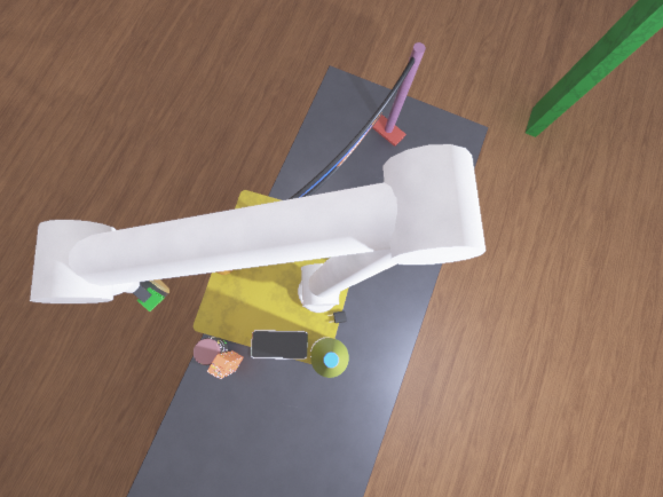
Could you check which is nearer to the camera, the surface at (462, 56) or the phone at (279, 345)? the phone at (279, 345)
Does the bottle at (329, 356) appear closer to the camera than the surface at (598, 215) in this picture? yes
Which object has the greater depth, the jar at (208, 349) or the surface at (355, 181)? the surface at (355, 181)
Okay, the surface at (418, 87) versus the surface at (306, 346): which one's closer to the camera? the surface at (306, 346)
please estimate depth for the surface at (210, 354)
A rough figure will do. 40 inches
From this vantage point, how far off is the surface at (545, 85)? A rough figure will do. 94 inches
